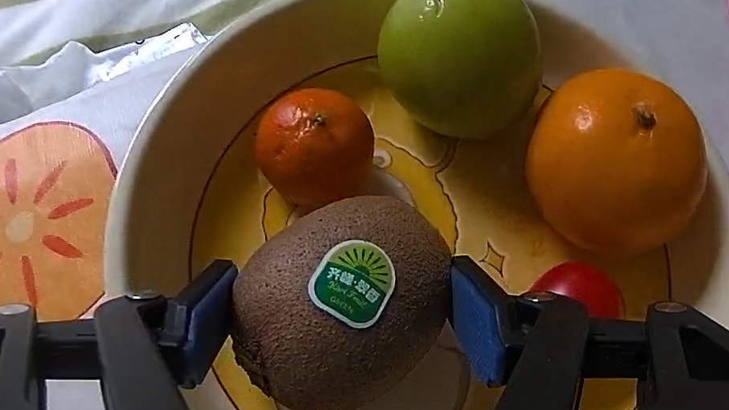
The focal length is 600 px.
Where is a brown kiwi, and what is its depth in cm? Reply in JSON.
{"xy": [341, 307], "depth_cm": 12.4}
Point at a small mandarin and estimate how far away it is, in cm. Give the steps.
Location: (315, 146)
Edges: (258, 167), (371, 125)
Size in the image = sqrt((371 - 258)**2 + (167 - 125)**2) = 121 px
Physical size ~ 3.6 cm
Distance = focal length * physical size / size in the image = 600 * 3.6 / 121 = 17.9 cm
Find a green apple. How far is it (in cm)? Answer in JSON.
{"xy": [459, 54], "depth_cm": 17.8}
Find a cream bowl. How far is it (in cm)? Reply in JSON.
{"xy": [150, 158], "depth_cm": 16.7}
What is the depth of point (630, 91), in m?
0.163
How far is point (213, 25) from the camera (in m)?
0.472
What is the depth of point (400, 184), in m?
0.198
